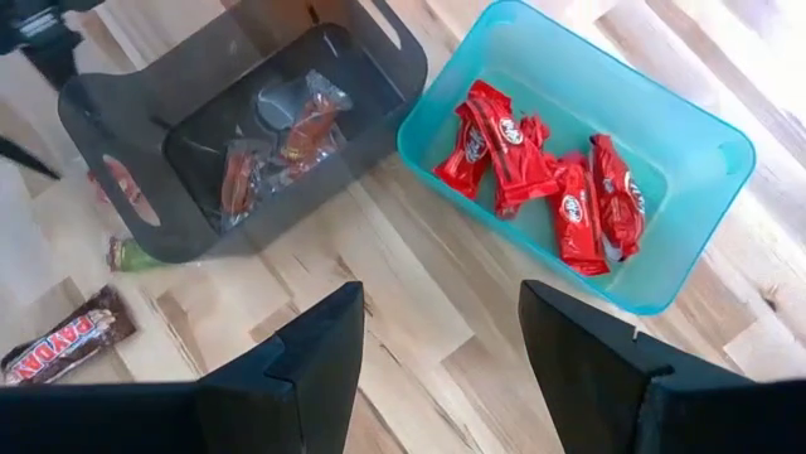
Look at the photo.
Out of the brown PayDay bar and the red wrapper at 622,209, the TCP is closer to the red wrapper.
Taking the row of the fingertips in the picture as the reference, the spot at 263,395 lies below it.
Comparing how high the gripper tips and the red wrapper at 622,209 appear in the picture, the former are lower.
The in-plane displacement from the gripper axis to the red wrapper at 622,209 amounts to 0.133 m to the right and 0.029 m down.
